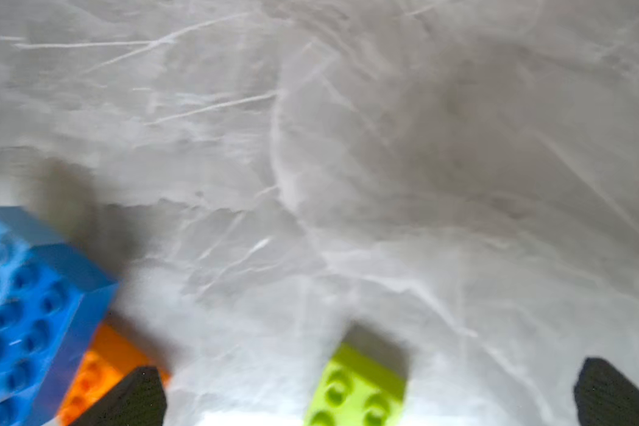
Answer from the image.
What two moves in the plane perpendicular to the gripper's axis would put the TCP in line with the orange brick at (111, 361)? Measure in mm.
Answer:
109 mm to the left, then 68 mm down
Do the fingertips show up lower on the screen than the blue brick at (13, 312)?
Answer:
Yes
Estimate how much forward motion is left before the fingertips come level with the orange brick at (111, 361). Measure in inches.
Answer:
2.3 in
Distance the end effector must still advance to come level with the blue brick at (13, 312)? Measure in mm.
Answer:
55 mm
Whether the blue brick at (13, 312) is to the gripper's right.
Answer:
No
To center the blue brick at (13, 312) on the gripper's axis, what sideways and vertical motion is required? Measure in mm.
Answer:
137 mm to the left, then 37 mm down
